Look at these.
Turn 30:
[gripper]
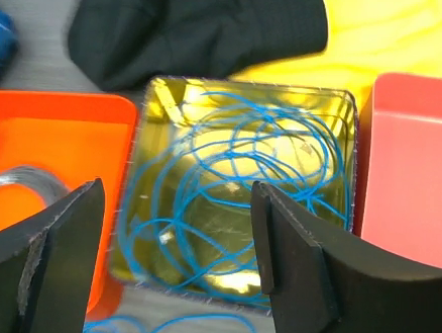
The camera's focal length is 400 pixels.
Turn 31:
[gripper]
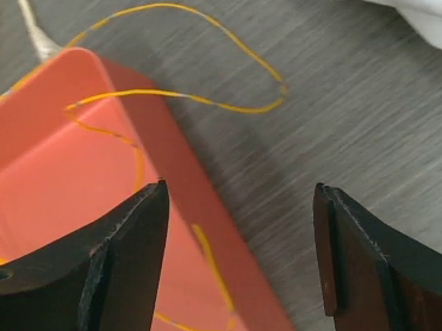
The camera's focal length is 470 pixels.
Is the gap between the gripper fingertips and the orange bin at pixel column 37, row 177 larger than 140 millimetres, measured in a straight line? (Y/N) Y
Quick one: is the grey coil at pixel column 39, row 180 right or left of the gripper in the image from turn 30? left
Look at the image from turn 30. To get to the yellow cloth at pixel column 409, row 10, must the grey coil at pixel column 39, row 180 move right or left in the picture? right
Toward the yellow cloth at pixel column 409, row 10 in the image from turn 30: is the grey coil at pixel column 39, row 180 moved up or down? up
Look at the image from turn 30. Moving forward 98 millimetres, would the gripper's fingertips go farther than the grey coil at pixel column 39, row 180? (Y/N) N
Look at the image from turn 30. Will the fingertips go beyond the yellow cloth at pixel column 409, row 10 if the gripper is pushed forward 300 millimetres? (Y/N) Y
